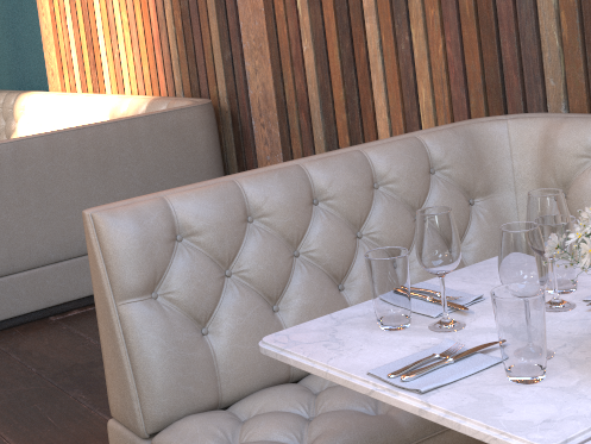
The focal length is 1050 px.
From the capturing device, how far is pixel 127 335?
2.86m

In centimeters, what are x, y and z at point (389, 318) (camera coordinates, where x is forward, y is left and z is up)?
(222, -19, -19)

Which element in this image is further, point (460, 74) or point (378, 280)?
point (460, 74)

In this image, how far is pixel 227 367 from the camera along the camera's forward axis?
9.76 ft

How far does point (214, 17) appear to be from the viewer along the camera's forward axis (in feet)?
17.9

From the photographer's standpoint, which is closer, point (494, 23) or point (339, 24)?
point (494, 23)

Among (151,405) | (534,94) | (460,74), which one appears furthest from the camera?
(460,74)

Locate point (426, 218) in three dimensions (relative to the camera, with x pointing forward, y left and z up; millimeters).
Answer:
(2146, -261, 9)

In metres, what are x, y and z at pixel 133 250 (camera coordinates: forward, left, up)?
(2.86, 0.44, -0.08)

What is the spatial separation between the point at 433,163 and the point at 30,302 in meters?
2.26

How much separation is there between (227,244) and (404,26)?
1.64 meters

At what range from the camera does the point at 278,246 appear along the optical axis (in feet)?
10.2

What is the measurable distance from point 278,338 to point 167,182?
3.06 meters

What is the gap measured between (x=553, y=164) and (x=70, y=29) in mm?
4409

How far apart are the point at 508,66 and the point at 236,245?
4.61ft

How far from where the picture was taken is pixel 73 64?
7.14 metres

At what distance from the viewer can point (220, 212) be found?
302 cm

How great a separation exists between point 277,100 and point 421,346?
10.3ft

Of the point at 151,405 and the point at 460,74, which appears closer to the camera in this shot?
the point at 151,405

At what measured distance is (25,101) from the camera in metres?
7.51

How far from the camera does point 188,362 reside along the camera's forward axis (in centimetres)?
289

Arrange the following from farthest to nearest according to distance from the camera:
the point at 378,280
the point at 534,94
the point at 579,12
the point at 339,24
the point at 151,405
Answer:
the point at 339,24 > the point at 534,94 > the point at 579,12 > the point at 151,405 > the point at 378,280

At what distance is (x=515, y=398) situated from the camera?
1848 mm
